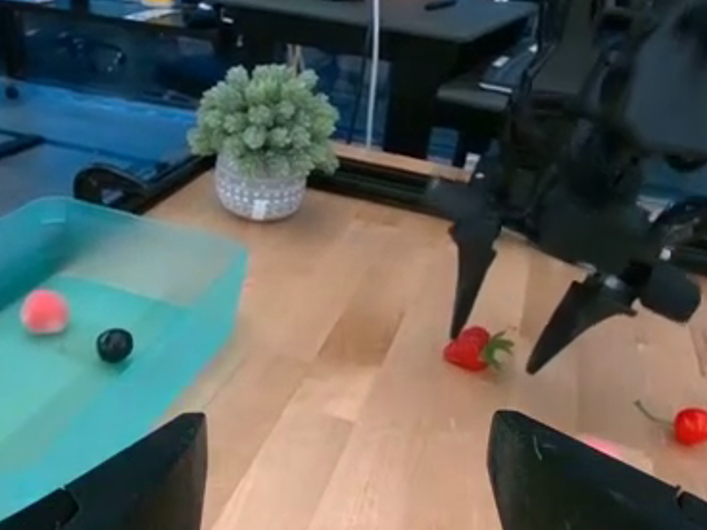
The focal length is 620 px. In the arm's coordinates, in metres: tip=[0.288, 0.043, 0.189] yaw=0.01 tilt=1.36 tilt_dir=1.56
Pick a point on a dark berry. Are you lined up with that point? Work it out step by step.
Dark berry: pixel (114, 342)
Where the gripper would land if lowered straight down: below the image
Gap right in the image: about -0.115 m
Gap up in the image: about 0.277 m
Image right, in the arm's axes = (cos(yaw), sin(yaw)) = (cos(0.01), sin(0.01)) = (1.000, 0.010)
Image up, in the arm's axes = (-sin(yaw), cos(yaw)) = (-0.010, 1.000)
Move = gap right * image right + gap up * image up = -0.115 * (1.000, 0.010) + 0.277 * (-0.010, 1.000) = (-0.118, 0.276) m
Goal = tip + move = (0.288, 0.043) + (-0.118, 0.276) = (0.170, 0.319) m
Length of the move = sqrt((-0.118)^2 + 0.276^2) = 0.300 m
Lined up (within 0.02 m)? 0.300 >= 0.02, so no
